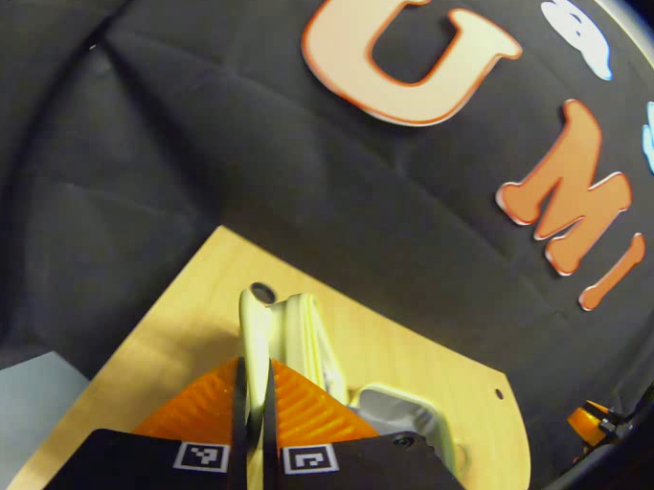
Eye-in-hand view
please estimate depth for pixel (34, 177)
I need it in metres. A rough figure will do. 0.43 metres
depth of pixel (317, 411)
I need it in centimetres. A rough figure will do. 10 centimetres
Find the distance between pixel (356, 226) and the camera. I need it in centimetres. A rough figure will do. 64 centimetres
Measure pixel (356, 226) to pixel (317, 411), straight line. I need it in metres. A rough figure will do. 0.56 metres
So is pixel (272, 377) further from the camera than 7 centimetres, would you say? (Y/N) Y
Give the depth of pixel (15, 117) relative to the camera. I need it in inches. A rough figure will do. 11 inches
